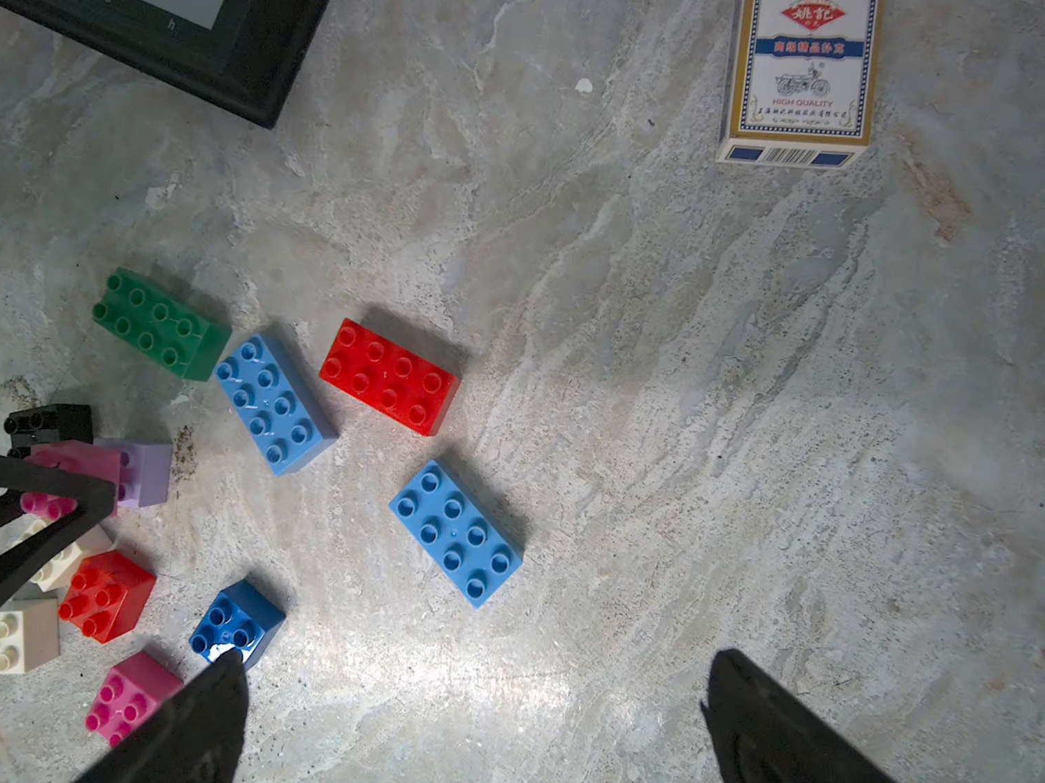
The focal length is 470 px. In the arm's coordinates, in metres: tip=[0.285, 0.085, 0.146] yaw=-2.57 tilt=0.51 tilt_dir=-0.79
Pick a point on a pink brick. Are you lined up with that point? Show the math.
Pink brick: pixel (142, 684)
Spot straight below the gripper: (504, 536)
Gap right in the picture ≈ -0.187 m
Gap up in the picture ≈ -0.078 m
Picture right, in the arm's axes = (cos(yaw), sin(yaw)) = (cos(-2.57), sin(-2.57)) = (-0.841, -0.541)
Picture up, in the arm's axes = (-sin(yaw), cos(yaw)) = (0.541, -0.841)
Move = gap right × picture right + gap up × picture up = -0.187 × (-0.841, -0.541) + (-0.078) × (0.541, -0.841) = (0.115, 0.167) m
Target = tip + move = (0.285, 0.085) + (0.115, 0.167) = (0.400, 0.252) m
Length of the move = √(0.115² + 0.167²) = 0.203 m
Lined up (within 0.02 m)? 0.203 ≥ 0.02, so no
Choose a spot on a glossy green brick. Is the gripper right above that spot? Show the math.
Glossy green brick: pixel (137, 312)
Spot straight below the gripper: (504, 536)
Gap right in the picture ≈ -0.198 m
Gap up in the picture ≈ 0.103 m
Picture right, in the arm's axes = (cos(yaw), sin(yaw)) = (cos(-2.57), sin(-2.57)) = (-0.841, -0.541)
Picture up, in the arm's axes = (-sin(yaw), cos(yaw)) = (0.541, -0.841)
Move = gap right × picture right + gap up × picture up = -0.198 × (-0.841, -0.541) + 0.103 × (0.541, -0.841) = (0.222, 0.020) m
Target = tip + move = (0.285, 0.085) + (0.222, 0.020) = (0.507, 0.105) m
Length of the move = √(0.222² + 0.020²) = 0.223 m
Lined up (within 0.02 m)? 0.223 ≥ 0.02, so no
